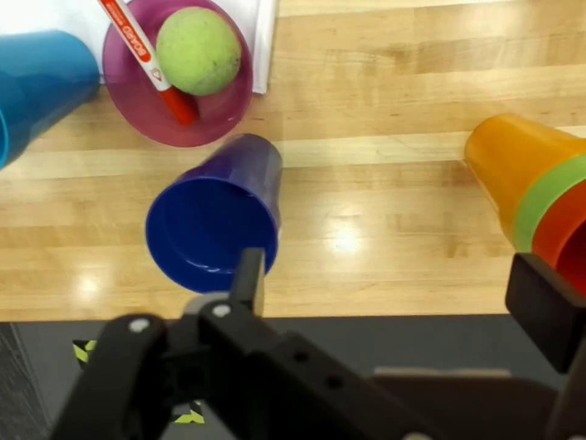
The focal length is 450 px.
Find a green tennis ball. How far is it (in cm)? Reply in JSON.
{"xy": [199, 46], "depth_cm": 32.0}
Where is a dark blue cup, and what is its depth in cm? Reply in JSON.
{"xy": [212, 217], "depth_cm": 33.5}
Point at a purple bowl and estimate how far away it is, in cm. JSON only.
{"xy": [223, 106], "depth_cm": 39.5}
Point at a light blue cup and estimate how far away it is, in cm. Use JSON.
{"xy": [1, 84], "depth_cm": 27.0}
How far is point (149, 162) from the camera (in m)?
0.43
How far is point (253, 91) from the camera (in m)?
0.39
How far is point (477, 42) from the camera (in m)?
0.37
